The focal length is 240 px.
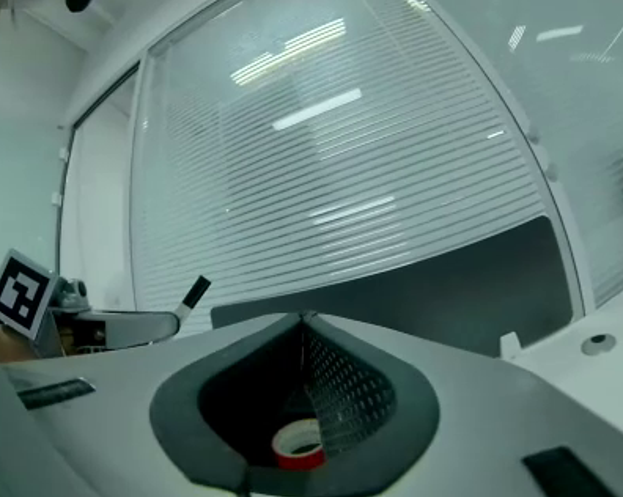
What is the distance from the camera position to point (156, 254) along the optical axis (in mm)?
701

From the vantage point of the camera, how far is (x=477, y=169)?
0.43m

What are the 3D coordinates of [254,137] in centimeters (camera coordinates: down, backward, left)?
(-31.0, -61.0, 16.5)

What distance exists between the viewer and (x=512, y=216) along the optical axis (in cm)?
41.3

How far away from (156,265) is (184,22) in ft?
3.77

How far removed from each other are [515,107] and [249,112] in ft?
2.37

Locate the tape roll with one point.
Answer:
(298, 441)

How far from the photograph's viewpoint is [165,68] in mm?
793

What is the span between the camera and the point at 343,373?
8.0cm

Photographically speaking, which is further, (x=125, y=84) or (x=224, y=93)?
(x=125, y=84)

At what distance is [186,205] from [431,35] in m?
0.89

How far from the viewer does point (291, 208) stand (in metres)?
0.56

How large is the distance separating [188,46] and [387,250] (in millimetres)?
1201

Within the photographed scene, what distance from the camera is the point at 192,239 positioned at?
25.78 inches

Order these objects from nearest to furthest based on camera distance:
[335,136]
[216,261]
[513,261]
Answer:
[513,261] → [335,136] → [216,261]

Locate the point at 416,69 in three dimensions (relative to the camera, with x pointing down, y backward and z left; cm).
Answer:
(-44.4, -47.1, -27.9)

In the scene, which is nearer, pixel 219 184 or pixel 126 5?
pixel 219 184

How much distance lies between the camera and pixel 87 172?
1.10 m
